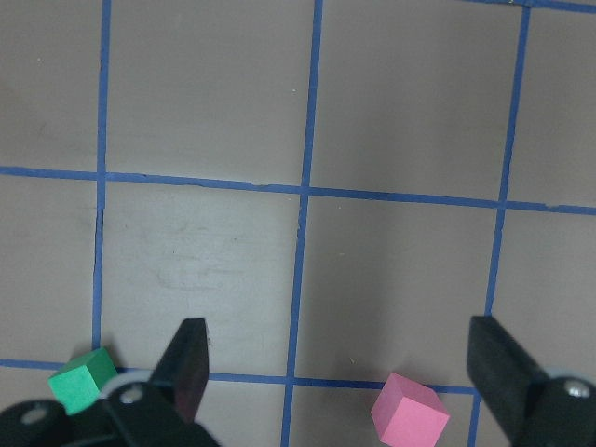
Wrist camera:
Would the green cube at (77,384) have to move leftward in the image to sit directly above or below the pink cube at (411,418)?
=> no
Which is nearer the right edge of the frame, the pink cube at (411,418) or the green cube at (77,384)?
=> the pink cube
